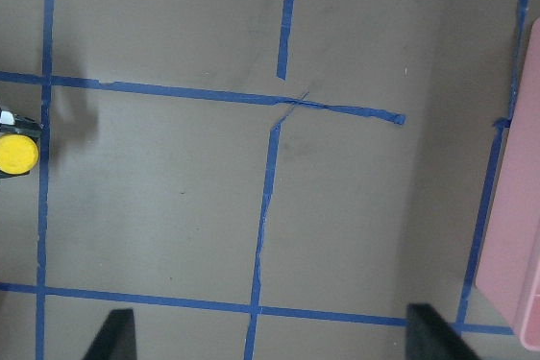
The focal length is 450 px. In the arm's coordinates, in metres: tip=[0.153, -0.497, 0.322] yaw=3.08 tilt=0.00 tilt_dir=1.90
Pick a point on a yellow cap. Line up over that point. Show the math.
Yellow cap: pixel (13, 152)
Going straight down, the gripper lands at: (247, 177)
Error right in the image ≈ -0.210 m
Error up in the image ≈ 0.040 m
Image right, in the arm's axes = (cos(yaw), sin(yaw)) = (cos(3.08), sin(3.08)) = (-0.998, 0.062)
Image up, in the arm's axes = (-sin(yaw), cos(yaw)) = (-0.062, -0.998)
Move = error right × image right + error up × image up = -0.210 × (-0.998, 0.062) + 0.040 × (-0.062, -0.998) = (0.207, -0.053) m
Goal = tip + move = (0.153, -0.497) + (0.207, -0.053) = (0.360, -0.550) m
Distance to move = √(0.207² + (-0.053)²) = 0.214 m
Already lined up (within 0.02 m)? 0.214 ≥ 0.02, so no
